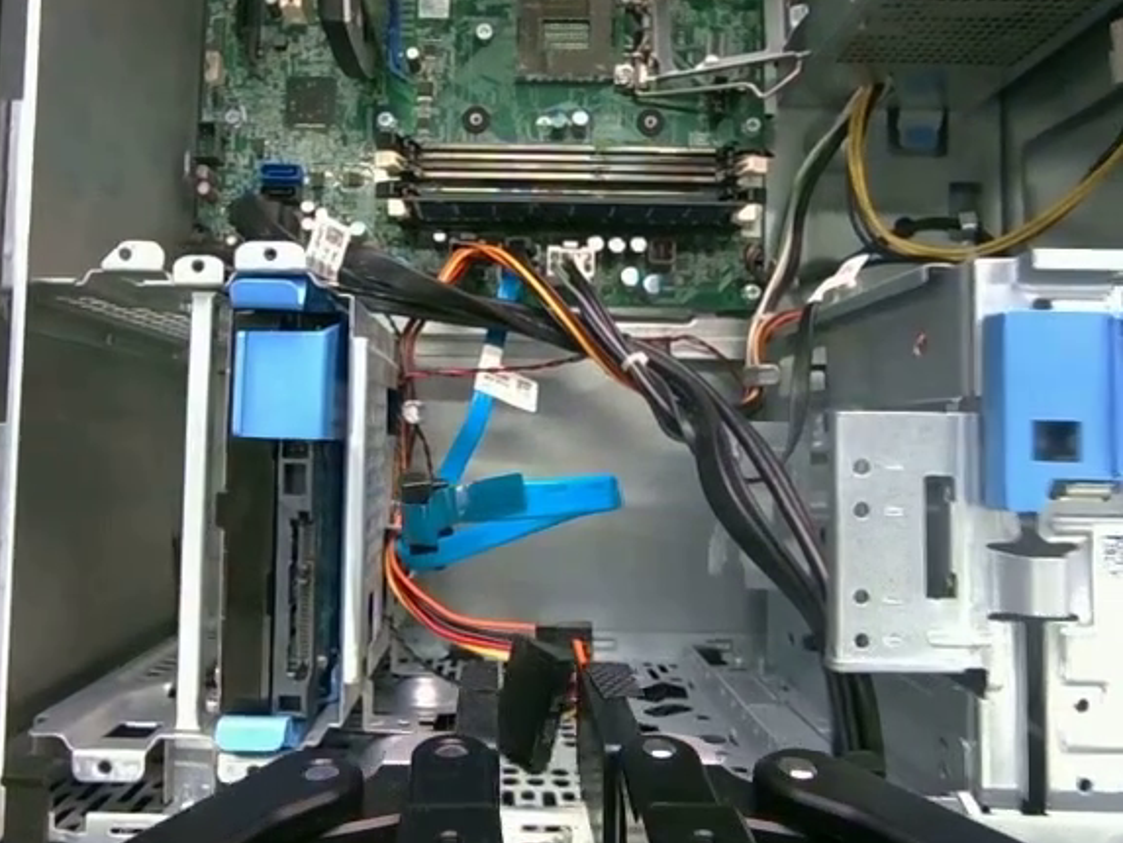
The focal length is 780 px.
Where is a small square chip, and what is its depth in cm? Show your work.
Location: (310, 95)
Edges: (287, 101), (336, 101)
Size in pixels = 336 - 287 = 49 px
True size ≈ 2.1 cm
Distance from the camera = focal length * true size / size in pixels = 780 * 2.1 / 49 = 33.4 cm
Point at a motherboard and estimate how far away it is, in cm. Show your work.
Location: (420, 77)
Edges: (202, 116), (765, 116)
Size in pixels = 765 - 202 = 563 px
True size ≈ 24.2 cm
Distance from the camera = focal length * true size / size in pixels = 780 * 24.2 / 563 = 33.5 cm
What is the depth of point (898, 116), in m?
0.34
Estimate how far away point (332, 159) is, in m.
0.33
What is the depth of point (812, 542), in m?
0.22
